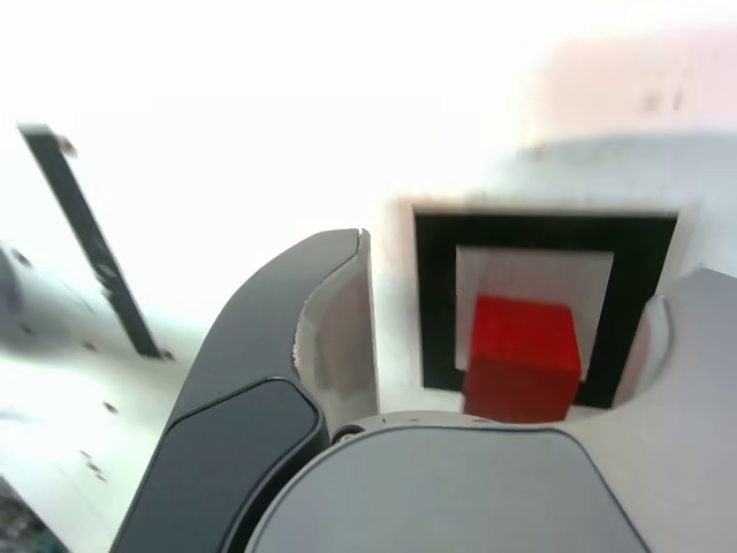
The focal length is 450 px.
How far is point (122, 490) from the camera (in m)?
0.43
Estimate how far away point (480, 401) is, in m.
0.18
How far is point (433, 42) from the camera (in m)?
0.15
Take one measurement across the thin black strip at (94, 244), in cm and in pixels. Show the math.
Real size ~ 14.8 cm
Endpoints: (35, 128), (153, 357)
Size in the image = sqrt((153 - 35)**2 + (357 - 128)**2) = 258 px
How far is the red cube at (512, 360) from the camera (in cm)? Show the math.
Real size ~ 4.1 cm
Endpoints: (469, 355), (581, 369)
Size in the image = sqrt((581 - 469)**2 + (369 - 355)**2) = 113 px
Depth = focal length * real size / size in the image = 450 * 4.1 / 113 = 16.3 cm
